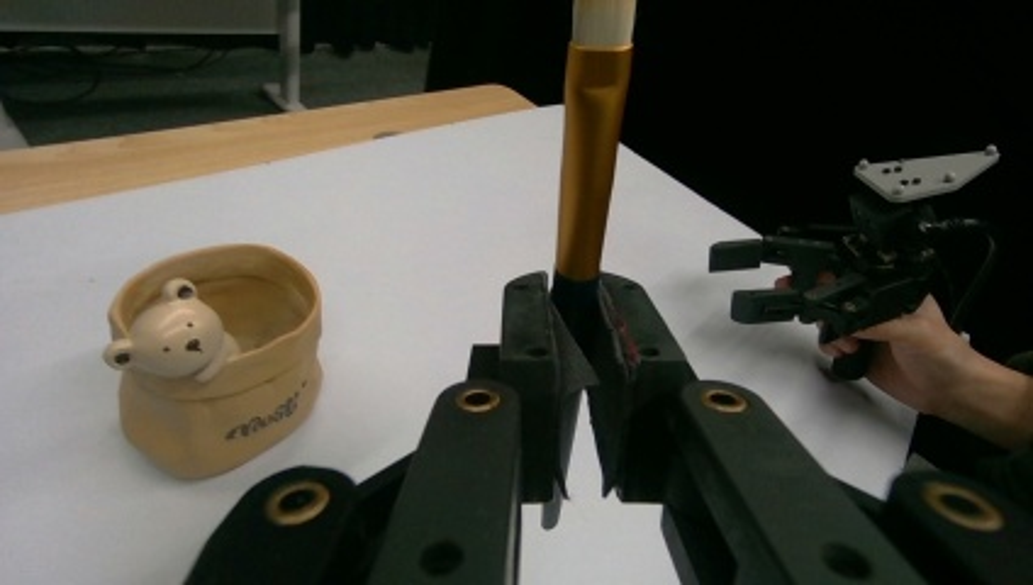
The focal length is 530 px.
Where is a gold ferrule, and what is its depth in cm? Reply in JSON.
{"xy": [598, 67], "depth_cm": 7.6}
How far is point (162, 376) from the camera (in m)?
0.193
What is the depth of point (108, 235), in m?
0.323
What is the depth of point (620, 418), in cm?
8.1
